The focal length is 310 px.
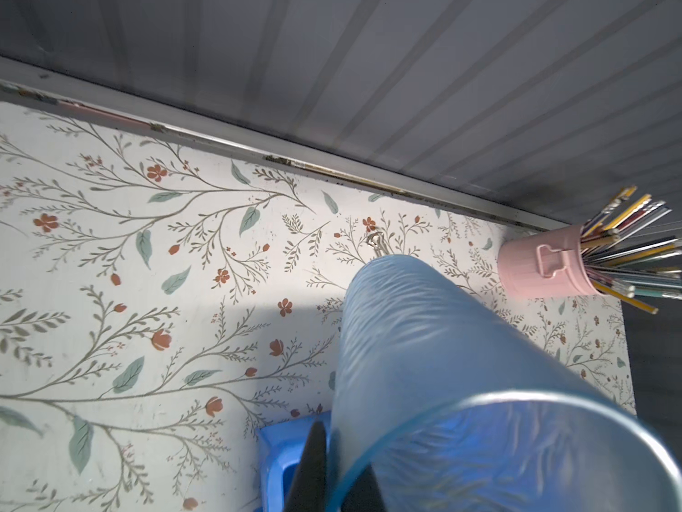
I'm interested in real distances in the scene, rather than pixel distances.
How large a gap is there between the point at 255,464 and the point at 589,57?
1.459 feet

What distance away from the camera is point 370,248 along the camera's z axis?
0.385 m

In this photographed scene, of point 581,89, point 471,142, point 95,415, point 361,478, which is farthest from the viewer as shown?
point 471,142

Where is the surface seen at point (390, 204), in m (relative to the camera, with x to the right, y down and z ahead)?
(0.064, -0.063, 0.411)

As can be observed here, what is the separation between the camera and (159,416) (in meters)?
0.258

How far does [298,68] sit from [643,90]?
318 mm

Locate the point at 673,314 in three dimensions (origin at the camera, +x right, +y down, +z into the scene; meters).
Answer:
(0.661, 0.110, 0.630)

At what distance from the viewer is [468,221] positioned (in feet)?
1.557

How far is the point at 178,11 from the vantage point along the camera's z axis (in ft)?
0.753

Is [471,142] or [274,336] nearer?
[274,336]

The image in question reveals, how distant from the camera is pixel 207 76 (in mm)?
288

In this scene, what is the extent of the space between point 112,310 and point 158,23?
0.220 metres

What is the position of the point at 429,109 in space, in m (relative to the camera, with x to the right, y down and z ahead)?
(0.091, -0.142, 0.327)

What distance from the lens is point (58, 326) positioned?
23.7 cm

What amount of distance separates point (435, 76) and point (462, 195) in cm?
25.0

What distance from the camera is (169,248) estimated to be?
283 millimetres

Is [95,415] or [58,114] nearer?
[95,415]

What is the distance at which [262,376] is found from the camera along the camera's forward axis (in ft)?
0.992

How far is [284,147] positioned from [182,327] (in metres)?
0.221

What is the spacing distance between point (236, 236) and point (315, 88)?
0.157m

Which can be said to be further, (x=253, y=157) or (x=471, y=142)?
(x=471, y=142)

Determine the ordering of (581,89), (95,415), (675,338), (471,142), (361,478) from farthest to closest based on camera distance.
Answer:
1. (675,338)
2. (471,142)
3. (581,89)
4. (95,415)
5. (361,478)

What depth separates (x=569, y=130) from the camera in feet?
1.162
